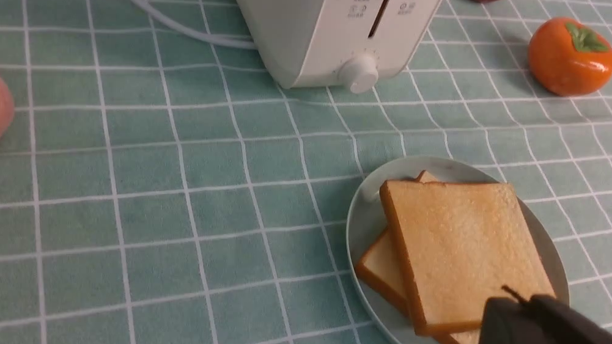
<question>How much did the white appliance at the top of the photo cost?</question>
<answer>I can't tell its price from the photo.</answer>
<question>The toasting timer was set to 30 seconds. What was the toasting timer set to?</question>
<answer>30 seconds.</answer>
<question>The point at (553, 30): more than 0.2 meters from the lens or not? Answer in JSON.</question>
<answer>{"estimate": true}</answer>
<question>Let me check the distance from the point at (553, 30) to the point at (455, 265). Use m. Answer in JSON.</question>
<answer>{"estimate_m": 0.314}</answer>
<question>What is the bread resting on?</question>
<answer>A round plate.</answer>
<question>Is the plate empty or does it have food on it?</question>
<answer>The plate has food on it.</answer>
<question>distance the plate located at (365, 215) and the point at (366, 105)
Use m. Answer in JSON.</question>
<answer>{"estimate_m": 0.124}</answer>
